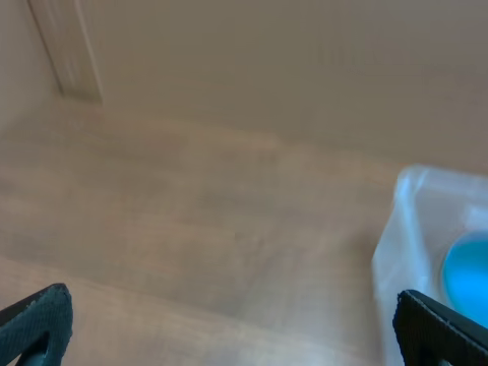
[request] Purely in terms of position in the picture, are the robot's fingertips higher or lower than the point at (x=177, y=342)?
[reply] higher
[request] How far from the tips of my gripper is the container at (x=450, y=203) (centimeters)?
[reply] 39.5
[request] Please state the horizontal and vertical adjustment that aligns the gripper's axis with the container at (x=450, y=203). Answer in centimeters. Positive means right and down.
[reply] 25.8, 12.3
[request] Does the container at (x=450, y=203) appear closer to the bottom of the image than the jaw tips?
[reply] no
